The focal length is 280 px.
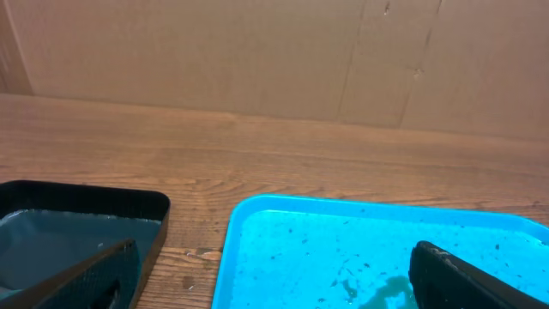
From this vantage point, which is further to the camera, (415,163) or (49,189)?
(415,163)

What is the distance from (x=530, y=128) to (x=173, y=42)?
0.808m

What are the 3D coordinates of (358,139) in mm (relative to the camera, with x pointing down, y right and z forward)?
(-32, 166, 558)

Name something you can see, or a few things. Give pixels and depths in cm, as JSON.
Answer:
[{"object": "brown cardboard wall", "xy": [256, 51], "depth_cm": 54.9}]

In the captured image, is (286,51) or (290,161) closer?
(290,161)

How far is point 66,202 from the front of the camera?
0.304 meters

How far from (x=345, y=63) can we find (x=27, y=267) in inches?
22.01

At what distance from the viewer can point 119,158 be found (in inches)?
16.61

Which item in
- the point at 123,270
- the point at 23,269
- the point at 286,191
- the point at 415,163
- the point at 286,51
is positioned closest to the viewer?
the point at 123,270

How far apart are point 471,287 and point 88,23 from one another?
26.36 inches

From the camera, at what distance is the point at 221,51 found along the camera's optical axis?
1.799 feet

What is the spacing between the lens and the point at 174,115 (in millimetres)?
570

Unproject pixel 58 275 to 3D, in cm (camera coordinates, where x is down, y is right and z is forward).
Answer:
(2.9, -5.2, 6.6)

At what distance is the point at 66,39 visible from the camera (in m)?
0.538

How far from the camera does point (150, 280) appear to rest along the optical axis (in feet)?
0.847

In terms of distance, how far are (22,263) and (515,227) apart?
1.830 feet

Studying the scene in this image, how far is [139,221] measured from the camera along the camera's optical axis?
0.310m

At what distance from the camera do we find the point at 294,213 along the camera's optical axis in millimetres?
350
